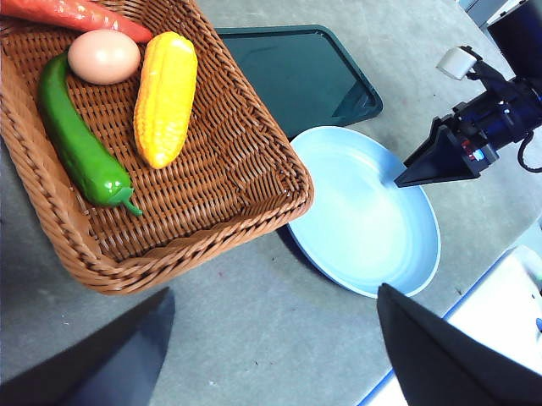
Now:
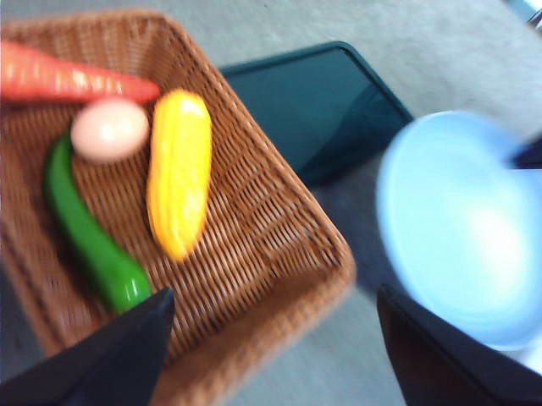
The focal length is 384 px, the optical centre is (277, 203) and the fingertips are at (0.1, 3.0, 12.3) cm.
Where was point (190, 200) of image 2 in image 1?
[173, 118]
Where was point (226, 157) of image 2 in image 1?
[208, 96]
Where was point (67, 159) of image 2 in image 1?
[63, 74]
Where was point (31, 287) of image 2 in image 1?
[32, 161]
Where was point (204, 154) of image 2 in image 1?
[189, 85]
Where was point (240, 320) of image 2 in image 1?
[209, 229]
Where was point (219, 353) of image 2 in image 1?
[189, 243]
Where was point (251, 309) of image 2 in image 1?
[219, 223]
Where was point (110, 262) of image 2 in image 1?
[97, 158]
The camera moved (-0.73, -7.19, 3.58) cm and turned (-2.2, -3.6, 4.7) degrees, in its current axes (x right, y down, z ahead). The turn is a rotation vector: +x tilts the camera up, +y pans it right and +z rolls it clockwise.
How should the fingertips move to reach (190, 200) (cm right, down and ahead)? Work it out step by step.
Same point in image 1: (173, 118)
Lens distortion: small
With the camera's turn undone = (173, 118) rotated by (2.2, 3.6, -4.7) degrees = (191, 112)
Disparity in y = 112 - 200 = -88 px
Pixels from centre = 112 - 203 = -91 px
Depth = (focal length × move down - pixels from centre × move ahead) / disparity = (384 × (-7.19) - (-91) × 3.58) / (-88) = (-2760.96 - (-325.78)) / (-88) = -2435.18 / (-88) = 27.7 cm
Right of the camera = (x - centre x) × depth / focal length = (190 - 277) × 27.7 / 384 = -6.3 cm
Down from the camera = (y - centre y) × depth / focal length = (200 - 203) × 27.7 / 384 = -0.2 cm
From the fingertips = (right, down, depth) - fingertips = (-6.3, -0.2, 27.7) - (0.1, 3.0, 12.3) = (-6.4, -3.2, 15.4) cm
Between the fingers? no
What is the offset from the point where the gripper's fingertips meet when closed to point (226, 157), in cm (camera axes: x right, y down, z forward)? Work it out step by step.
Same point in image 1: (208, 96)
Lens distortion: small
With the camera's turn undone = (208, 96) rotated by (2.2, 3.6, -4.7) degrees = (223, 86)
Disparity in y = 86 - 157 = -71 px
Pixels from centre = 86 - 203 = -117 px
Depth = (focal length × move down - pixels from centre × move ahead) / disparity = (384 × (-7.19) - (-117) × 3.58) / (-71) = (-2760.96 - (-418.86)) / (-71) = -2342.1 / (-71) = 33.0 cm
Right of the camera = (x - centre x) × depth / focal length = (226 - 277) × 33.0 / 384 = -4.4 cm
Down from the camera = (y - centre y) × depth / focal length = (157 - 203) × 33.0 / 384 = -4.0 cm
From the fingertips = (right, down, depth) - fingertips = (-4.4, -4.0, 33.0) - (0.1, 3.0, 12.3) = (-4.5, -7.0, 20.7) cm
Between the fingers? no
